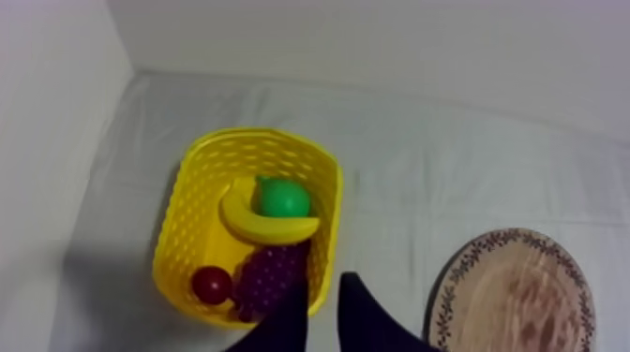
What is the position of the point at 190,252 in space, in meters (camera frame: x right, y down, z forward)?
(-0.161, 0.095, 0.445)

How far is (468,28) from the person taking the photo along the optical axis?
49.4cm

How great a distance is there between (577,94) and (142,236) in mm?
815

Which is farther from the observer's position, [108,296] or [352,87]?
[352,87]

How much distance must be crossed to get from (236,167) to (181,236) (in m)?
0.14

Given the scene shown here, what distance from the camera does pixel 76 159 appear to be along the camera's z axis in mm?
484

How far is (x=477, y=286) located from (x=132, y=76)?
717 mm

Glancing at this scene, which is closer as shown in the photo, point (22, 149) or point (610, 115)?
point (22, 149)

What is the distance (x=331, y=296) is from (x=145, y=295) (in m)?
0.27

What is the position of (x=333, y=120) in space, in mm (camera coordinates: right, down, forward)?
(31, -100, 611)

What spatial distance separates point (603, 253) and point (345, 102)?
0.58 metres

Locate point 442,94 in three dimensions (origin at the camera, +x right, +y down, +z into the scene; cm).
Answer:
(23.7, -15.9, 63.5)

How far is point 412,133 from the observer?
60.8 centimetres

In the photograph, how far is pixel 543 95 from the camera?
23.07 inches

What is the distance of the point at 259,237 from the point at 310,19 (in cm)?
33.8

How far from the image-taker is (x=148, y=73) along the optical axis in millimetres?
631

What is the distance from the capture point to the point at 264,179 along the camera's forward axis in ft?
1.66

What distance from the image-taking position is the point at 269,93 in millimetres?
628

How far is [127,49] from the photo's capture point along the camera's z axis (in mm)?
587

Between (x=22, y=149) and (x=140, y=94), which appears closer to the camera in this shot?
(x=22, y=149)

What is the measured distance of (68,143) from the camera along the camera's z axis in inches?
18.10
